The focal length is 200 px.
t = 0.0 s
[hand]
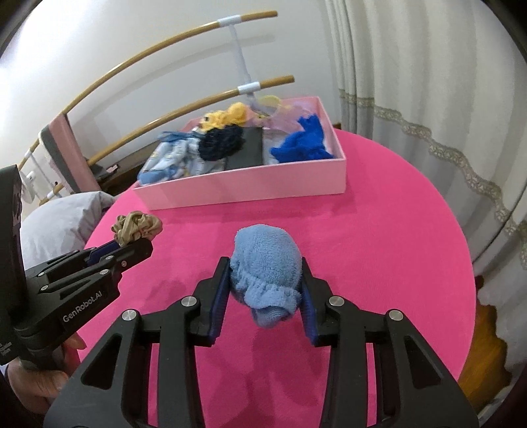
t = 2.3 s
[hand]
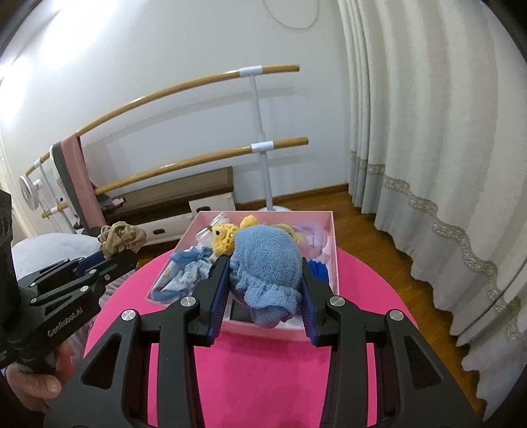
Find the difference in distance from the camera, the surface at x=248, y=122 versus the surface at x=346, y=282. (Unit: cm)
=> 105.8
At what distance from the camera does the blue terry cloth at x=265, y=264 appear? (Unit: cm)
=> 9.9
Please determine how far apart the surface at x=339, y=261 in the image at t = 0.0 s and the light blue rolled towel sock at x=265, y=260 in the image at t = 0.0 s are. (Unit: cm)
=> 10.0
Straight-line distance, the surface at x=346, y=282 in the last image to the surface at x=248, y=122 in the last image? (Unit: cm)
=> 132.7
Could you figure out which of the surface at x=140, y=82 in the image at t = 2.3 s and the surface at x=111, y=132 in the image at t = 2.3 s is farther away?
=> surface at x=111, y=132 in the image at t = 2.3 s
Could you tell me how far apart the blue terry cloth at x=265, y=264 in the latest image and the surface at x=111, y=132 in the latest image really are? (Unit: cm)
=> 173.8
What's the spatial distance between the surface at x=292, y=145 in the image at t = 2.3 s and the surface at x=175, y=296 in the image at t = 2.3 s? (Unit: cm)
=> 112.1
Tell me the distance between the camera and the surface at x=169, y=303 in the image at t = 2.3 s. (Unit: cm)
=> 26.7
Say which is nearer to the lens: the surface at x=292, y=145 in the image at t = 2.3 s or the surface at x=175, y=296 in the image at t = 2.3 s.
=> surface at x=175, y=296 in the image at t = 2.3 s
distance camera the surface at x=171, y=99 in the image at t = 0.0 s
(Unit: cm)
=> 122.9
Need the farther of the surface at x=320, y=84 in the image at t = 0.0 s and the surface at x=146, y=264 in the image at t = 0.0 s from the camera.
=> surface at x=320, y=84 in the image at t = 0.0 s
